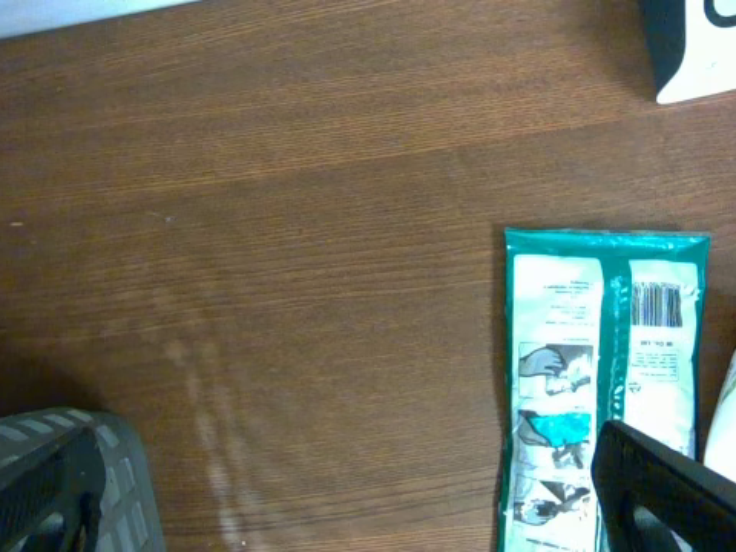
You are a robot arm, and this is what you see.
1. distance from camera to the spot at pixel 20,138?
39.0 centimetres
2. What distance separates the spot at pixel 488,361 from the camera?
37.1 centimetres
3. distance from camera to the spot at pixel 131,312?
38.1 centimetres
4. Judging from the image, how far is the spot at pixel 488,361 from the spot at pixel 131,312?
27.6 centimetres
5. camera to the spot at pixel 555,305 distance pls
35.2 centimetres
